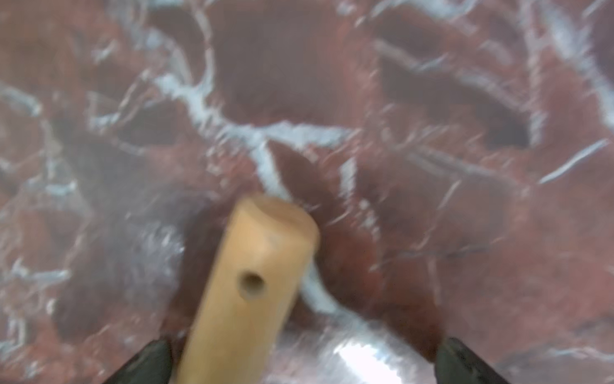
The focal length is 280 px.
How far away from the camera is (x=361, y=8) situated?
79mm

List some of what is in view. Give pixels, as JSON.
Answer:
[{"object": "green hoe", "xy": [250, 289]}]

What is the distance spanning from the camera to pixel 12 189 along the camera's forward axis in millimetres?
85

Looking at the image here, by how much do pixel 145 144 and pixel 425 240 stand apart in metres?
0.092

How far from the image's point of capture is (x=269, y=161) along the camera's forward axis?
0.281 ft

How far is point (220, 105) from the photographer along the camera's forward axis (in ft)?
0.271

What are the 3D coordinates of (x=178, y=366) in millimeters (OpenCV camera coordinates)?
(-45, 58, 97)

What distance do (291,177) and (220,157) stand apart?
22 millimetres

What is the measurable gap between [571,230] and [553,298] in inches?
0.89

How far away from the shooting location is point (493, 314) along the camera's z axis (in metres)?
0.097

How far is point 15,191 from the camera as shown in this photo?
86 mm

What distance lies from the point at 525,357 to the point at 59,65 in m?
0.175

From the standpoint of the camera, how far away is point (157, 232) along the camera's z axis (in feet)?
0.291

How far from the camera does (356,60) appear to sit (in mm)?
81

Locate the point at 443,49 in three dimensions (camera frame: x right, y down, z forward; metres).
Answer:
(0.039, -0.039, 0.081)

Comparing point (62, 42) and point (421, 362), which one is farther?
point (421, 362)
